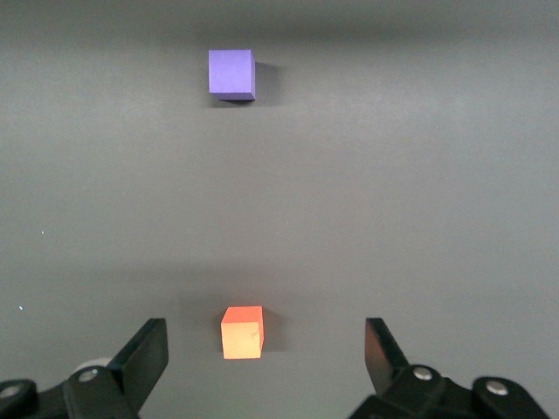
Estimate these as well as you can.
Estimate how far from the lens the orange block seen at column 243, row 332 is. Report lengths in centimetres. Roughly 54.1 centimetres
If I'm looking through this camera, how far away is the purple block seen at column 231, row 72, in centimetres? Roughly 48.5 centimetres
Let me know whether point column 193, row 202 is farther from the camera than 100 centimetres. Nope
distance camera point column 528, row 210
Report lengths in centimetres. Roughly 55.6 centimetres
